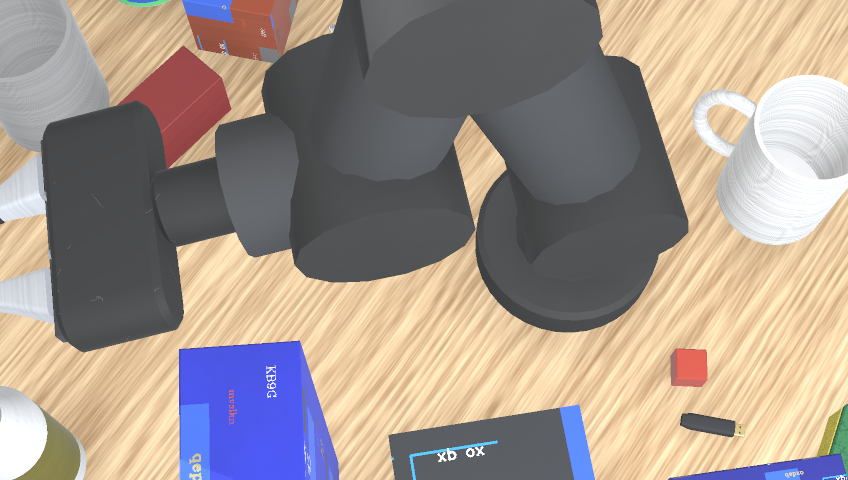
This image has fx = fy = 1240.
* **range point (389, 272) to the block at (688, 367):** 24.4 cm
* **point-to-point distance point (770, 178)–the mug at (796, 142):** 10.0 cm
* **distance from camera to the mug at (796, 142):** 86.1 cm
* **the block at (688, 367) observed depth:** 80.1 cm
